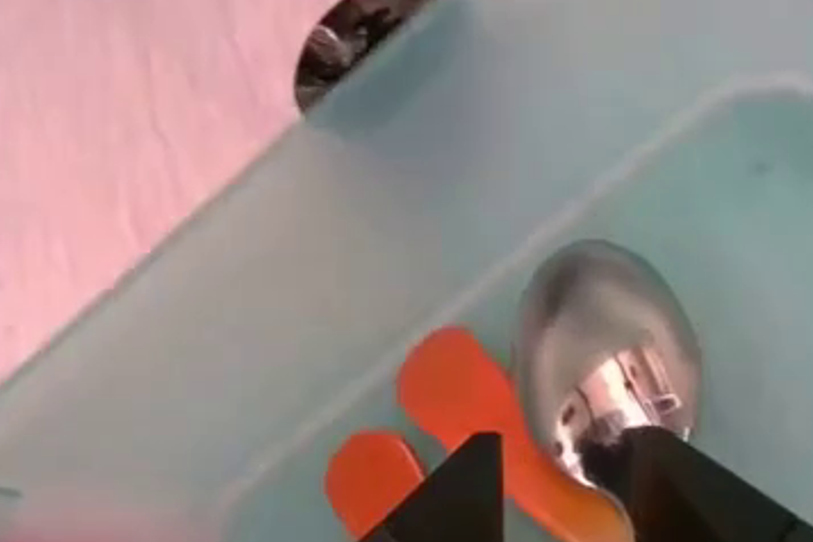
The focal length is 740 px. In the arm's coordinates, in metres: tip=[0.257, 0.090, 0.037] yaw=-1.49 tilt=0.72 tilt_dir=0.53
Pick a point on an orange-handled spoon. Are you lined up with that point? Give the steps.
Orange-handled spoon: pixel (604, 370)
Where the gripper would land if lowered vertically: (573, 470)
Offset right in the picture ~ 0.005 m
Offset up in the picture ~ 0.017 m
Picture right, in the arm's axes = (cos(yaw), sin(yaw)) = (cos(-1.49), sin(-1.49)) = (0.081, -0.997)
Picture up, in the arm's axes = (-sin(yaw), cos(yaw)) = (0.997, 0.081)
Move = offset right * picture right + offset up * picture up = 0.005 * (0.081, -0.997) + 0.017 * (0.997, 0.081) = (0.017, -0.004) m
Target = tip + move = (0.257, 0.090) + (0.017, -0.004) = (0.274, 0.086) m
Distance to move = sqrt(0.017**2 + (-0.004)**2) = 0.017 m
Lined up (within 0.02 m)? 0.017 < 0.02, so yes
